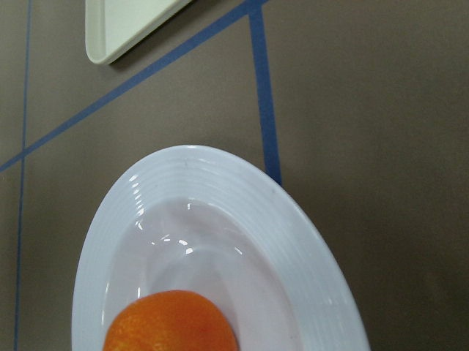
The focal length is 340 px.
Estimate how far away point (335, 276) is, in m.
0.13
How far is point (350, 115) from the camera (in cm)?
16.5
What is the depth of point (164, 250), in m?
0.21
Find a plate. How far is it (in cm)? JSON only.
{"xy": [194, 219], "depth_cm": 19.2}
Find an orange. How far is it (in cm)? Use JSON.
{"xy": [174, 319], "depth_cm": 17.6}
